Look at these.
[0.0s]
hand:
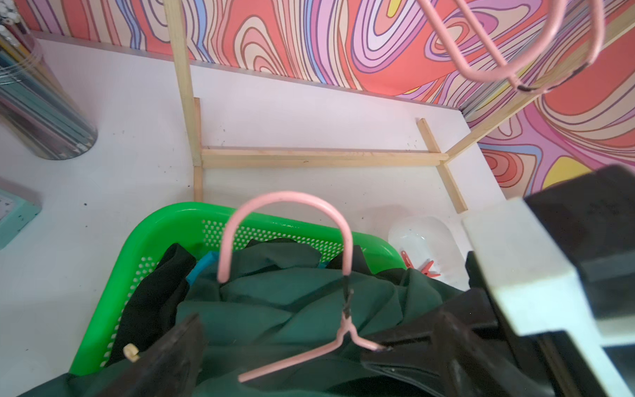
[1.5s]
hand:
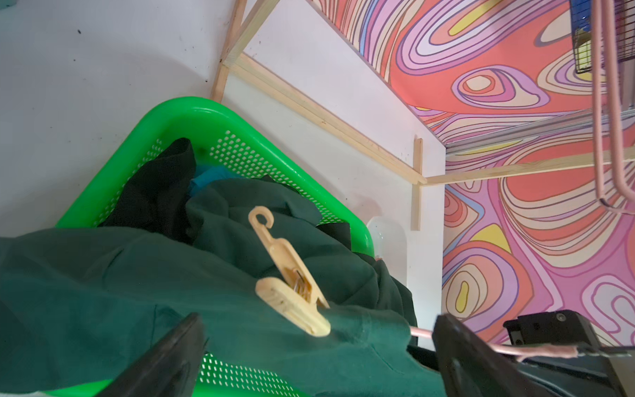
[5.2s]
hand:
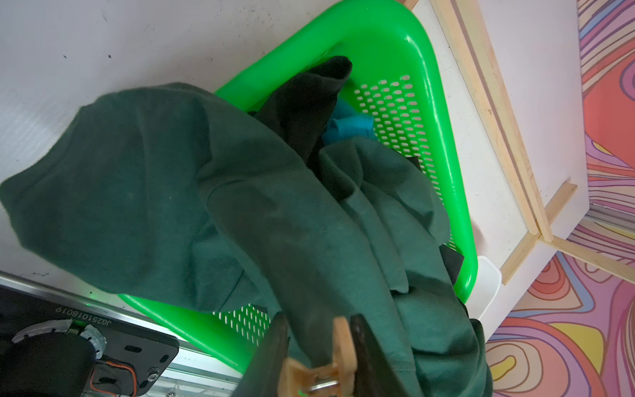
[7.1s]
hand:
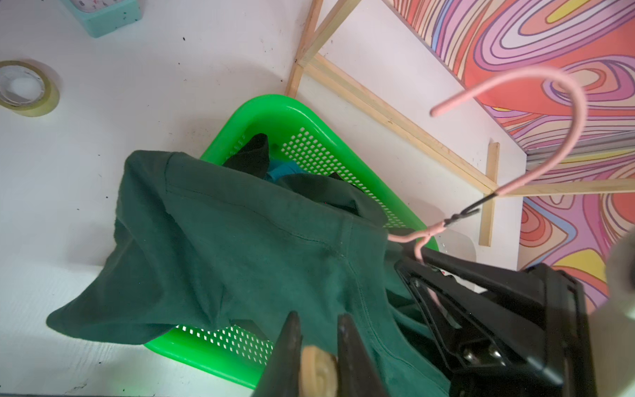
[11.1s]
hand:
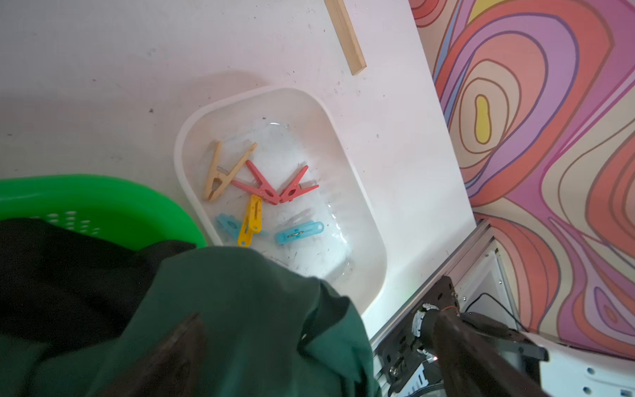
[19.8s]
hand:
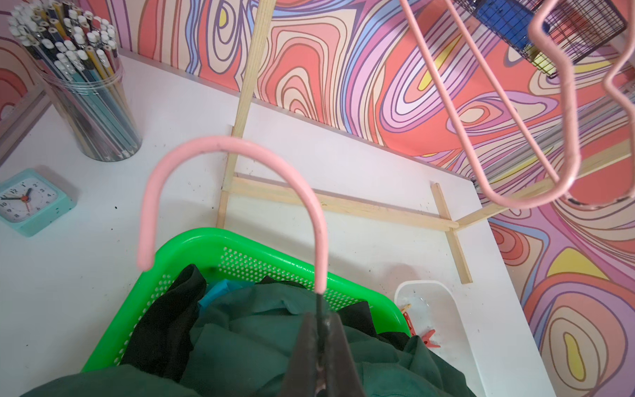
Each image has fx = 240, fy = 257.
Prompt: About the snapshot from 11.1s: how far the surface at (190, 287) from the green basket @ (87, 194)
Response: 8.0 centimetres.

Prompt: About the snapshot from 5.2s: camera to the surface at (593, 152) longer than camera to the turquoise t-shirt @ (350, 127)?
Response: Yes.

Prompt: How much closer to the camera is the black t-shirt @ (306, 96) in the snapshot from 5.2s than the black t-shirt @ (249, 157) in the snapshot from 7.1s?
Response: 9.0 centimetres.

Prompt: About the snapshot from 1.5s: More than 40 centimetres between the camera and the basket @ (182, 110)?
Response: No.

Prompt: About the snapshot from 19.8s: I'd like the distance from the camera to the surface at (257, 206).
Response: 45.5 centimetres.

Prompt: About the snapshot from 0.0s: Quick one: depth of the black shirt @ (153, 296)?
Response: 27.1 centimetres.

